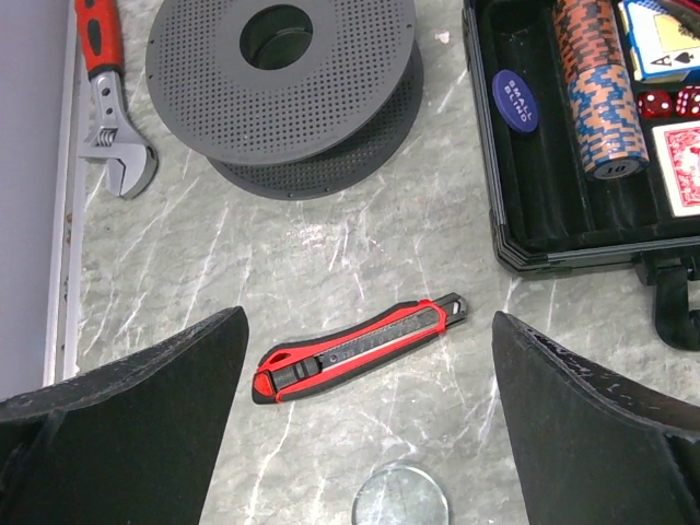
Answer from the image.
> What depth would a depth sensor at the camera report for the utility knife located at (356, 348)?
32.5 cm
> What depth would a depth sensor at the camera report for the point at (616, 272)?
31.0 cm
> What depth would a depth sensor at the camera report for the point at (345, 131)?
30.6 cm
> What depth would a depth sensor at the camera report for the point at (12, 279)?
42.0 cm
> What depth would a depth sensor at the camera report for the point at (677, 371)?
28.8 cm
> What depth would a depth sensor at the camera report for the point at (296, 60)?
32.9 cm
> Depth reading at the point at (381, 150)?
36.8 cm
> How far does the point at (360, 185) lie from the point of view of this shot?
36.9 cm
